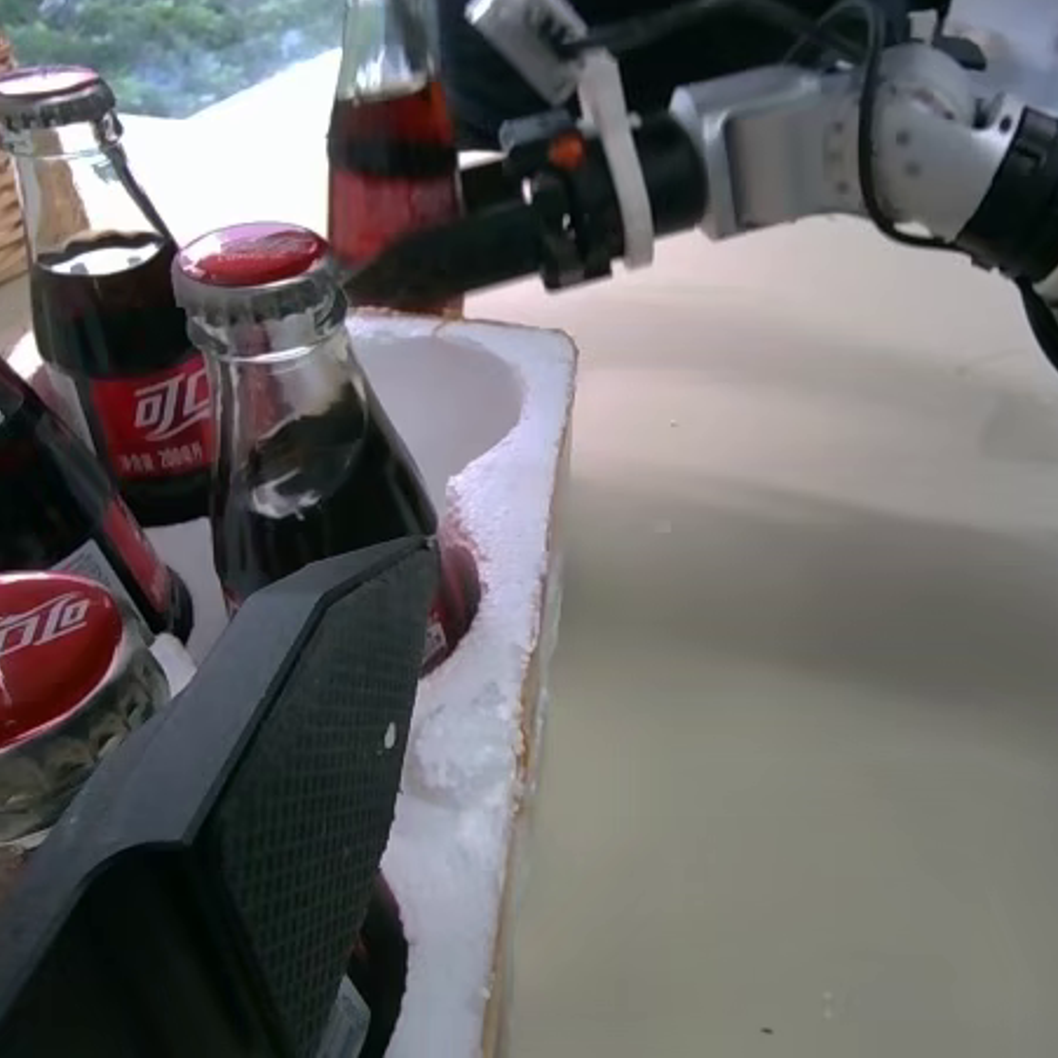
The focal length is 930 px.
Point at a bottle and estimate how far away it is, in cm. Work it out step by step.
Pixel: (125, 371)
Edges: (48, 66), (163, 524)
Apparent size = sqrt((163 - 48)**2 + (524 - 66)**2) = 472 px
Actual size ~ 11.8 cm
Distance from the camera = focal length * actual size / apparent size = 930 * 11.8 / 472 = 23.2 cm
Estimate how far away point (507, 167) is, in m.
0.340
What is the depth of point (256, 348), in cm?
16.3
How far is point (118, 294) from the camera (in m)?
0.234
